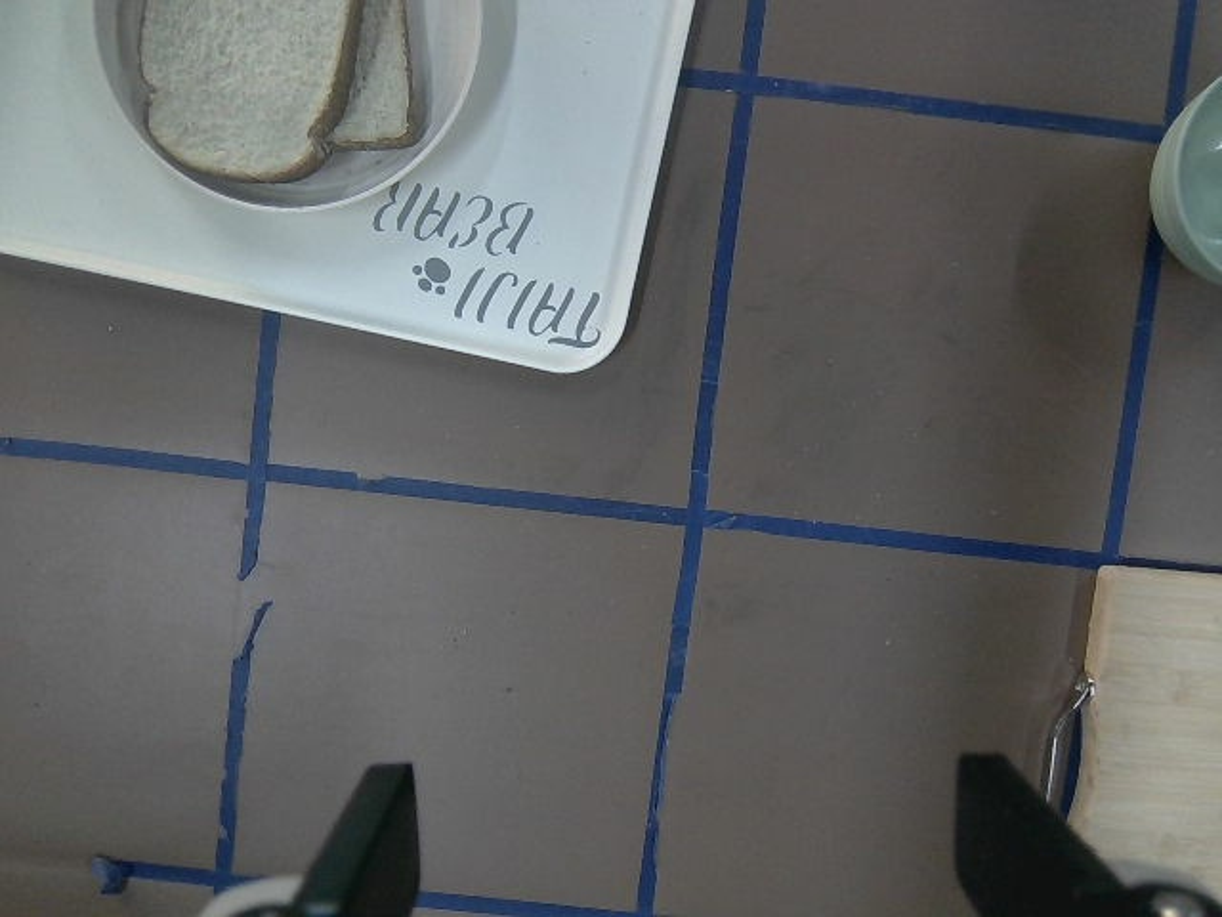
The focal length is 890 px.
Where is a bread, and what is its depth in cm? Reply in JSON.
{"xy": [249, 77], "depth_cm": 44.5}
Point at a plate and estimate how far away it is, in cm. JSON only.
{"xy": [384, 167], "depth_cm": 48.2}
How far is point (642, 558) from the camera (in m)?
0.50
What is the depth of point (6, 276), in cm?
48.4
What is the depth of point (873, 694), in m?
0.51
